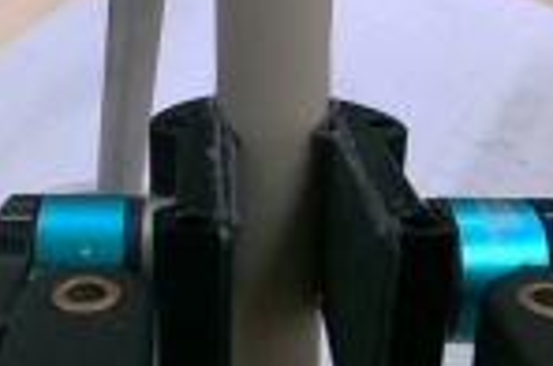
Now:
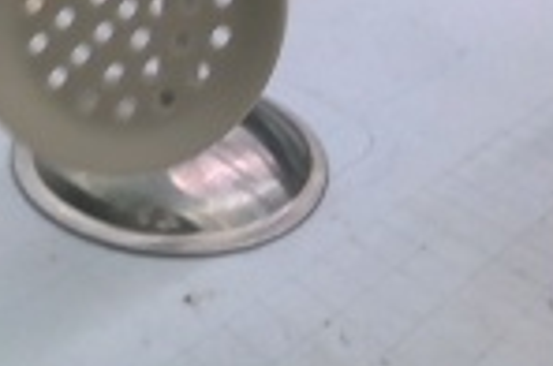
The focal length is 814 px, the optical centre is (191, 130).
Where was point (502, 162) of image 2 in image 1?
hidden
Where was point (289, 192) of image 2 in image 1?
hidden
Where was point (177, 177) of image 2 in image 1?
hidden
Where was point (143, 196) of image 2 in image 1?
out of view
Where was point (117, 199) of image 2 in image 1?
out of view
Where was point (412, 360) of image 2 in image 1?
out of view
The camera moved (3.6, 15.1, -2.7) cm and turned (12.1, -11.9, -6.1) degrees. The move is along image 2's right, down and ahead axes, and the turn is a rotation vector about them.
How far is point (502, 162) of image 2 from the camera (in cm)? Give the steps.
In image 1: hidden, so can't triangulate
Depth by eye ≈ 40.7 cm
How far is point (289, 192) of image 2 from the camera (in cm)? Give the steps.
In image 1: hidden, so can't triangulate
Depth by eye ≈ 36.7 cm
